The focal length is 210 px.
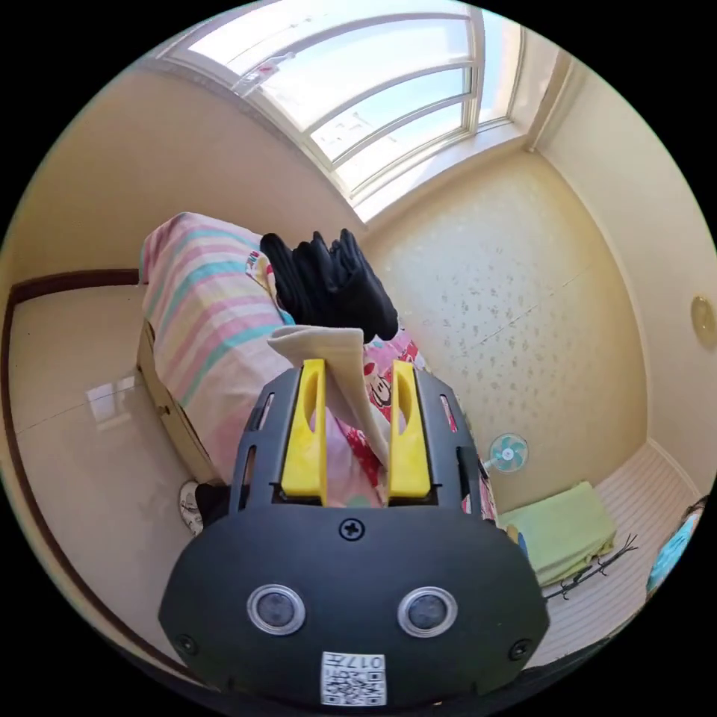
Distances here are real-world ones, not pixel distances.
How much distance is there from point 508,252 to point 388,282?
126.4 centimetres

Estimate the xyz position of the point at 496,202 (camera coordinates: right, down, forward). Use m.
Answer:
(1.338, -1.619, 1.460)

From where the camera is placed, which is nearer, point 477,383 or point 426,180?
point 426,180

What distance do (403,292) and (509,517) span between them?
320.8 centimetres

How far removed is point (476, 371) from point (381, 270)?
142.7 centimetres

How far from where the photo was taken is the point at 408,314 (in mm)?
2070

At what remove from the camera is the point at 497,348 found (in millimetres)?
1860

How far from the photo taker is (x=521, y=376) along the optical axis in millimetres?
1817

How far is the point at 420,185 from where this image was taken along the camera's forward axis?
1.431 m

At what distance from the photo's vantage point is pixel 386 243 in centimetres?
193.9

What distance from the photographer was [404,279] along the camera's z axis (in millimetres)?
1994

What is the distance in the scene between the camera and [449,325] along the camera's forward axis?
1.970 metres

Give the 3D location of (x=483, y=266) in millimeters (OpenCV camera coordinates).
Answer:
(1177, -958, 1711)

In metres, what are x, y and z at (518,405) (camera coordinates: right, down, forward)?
(1.691, 0.438, 1.882)

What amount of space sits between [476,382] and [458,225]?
1.587 meters

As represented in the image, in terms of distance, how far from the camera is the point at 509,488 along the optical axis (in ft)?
6.673

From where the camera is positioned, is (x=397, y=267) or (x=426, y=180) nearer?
(x=426, y=180)

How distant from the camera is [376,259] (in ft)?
6.614

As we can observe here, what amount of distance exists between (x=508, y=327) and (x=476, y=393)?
76.2cm

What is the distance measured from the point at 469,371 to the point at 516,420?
0.812 meters
